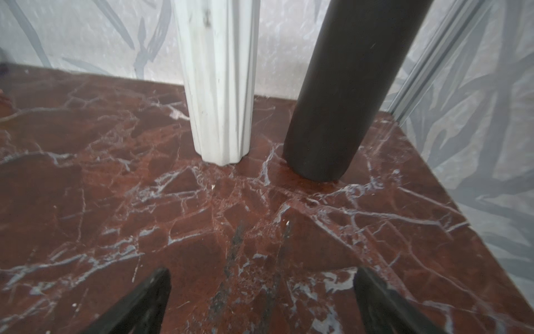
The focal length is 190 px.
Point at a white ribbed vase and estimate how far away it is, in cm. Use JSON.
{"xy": [217, 24], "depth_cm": 15.2}
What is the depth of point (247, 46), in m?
0.174
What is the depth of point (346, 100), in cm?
18.2
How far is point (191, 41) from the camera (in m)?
0.163
